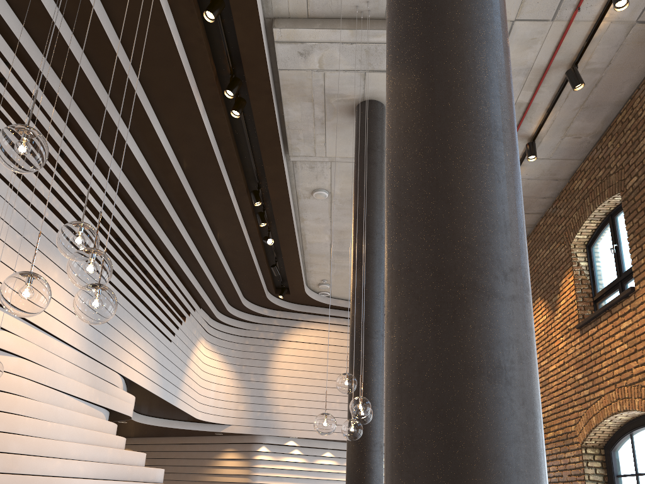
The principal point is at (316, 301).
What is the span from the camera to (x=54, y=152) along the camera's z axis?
5987 mm

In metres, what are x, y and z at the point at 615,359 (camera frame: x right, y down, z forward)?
(3.75, 0.72, 6.95)

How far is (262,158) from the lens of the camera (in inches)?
316

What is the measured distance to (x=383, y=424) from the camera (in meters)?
5.64

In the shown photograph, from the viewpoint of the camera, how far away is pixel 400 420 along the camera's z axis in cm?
128

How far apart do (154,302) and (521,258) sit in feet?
28.2

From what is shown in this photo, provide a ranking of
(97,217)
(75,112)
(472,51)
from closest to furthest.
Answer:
(472,51) < (75,112) < (97,217)

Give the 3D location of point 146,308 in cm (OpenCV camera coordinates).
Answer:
(-269, 10, 882)

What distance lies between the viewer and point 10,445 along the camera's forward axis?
5.20 metres

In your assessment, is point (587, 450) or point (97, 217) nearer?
point (97, 217)

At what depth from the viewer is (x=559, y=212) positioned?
29.4 feet

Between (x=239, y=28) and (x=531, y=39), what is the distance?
3145 mm

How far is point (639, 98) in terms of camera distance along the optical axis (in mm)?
6597

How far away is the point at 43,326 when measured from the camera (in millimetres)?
5763

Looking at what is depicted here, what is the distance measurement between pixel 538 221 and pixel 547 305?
1566 millimetres

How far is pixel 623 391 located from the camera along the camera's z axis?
6.73 metres

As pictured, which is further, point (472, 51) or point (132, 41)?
point (132, 41)

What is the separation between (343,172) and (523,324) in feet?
25.0

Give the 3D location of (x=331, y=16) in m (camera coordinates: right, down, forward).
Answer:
(0.16, -3.01, 5.86)

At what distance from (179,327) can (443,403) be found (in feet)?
32.5

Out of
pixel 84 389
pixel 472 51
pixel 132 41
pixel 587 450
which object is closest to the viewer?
pixel 472 51

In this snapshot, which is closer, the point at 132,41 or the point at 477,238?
the point at 477,238

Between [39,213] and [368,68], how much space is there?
3.91 meters
